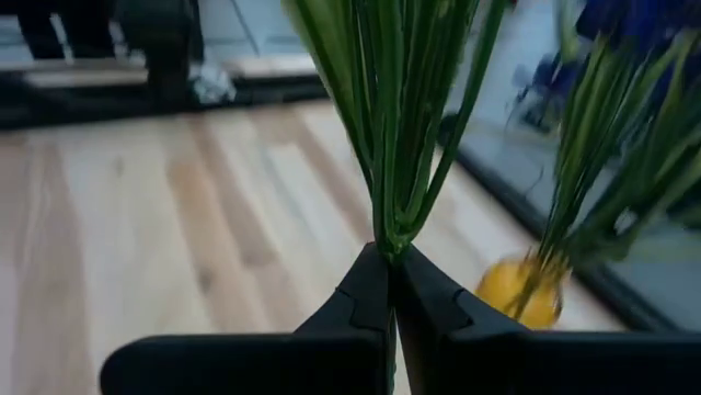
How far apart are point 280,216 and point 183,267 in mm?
119

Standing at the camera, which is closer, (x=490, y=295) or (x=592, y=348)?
(x=592, y=348)

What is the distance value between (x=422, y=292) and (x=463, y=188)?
480 mm

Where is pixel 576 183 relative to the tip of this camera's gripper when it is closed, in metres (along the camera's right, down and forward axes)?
(0.125, -0.028, 0.106)

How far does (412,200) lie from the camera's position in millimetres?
95

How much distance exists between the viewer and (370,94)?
8.6 cm

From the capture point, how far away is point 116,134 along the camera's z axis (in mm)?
464

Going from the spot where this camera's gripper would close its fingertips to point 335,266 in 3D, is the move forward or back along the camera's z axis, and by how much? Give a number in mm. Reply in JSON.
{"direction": "forward", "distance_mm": 273}

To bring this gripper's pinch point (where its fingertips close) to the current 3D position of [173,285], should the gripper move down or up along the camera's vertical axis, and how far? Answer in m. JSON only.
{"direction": "down", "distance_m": 0.063}

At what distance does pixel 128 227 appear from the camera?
365mm

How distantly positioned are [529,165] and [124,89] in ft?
7.29

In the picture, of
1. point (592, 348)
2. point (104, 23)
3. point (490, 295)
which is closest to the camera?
point (592, 348)

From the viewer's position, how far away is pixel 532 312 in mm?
270

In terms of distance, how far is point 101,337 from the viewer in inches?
11.21

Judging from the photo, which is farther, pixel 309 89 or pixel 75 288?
pixel 309 89

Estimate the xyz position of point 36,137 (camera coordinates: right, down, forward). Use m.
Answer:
(-0.395, -0.076, 0.431)

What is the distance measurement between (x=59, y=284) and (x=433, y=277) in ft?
1.20

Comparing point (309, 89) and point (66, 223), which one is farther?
point (309, 89)

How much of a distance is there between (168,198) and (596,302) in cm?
52.0

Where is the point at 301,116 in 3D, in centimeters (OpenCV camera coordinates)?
(-8.9, -13.5, 57.9)

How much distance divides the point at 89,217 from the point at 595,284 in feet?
1.89

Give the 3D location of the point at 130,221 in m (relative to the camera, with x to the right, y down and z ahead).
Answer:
(-0.239, 0.023, 0.371)

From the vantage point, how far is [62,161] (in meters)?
0.41

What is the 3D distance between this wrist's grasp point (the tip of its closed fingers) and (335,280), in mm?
271

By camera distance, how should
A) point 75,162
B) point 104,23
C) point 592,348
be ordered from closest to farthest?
1. point 592,348
2. point 75,162
3. point 104,23

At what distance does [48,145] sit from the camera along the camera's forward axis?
0.43 metres

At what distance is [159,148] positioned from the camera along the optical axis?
460 millimetres
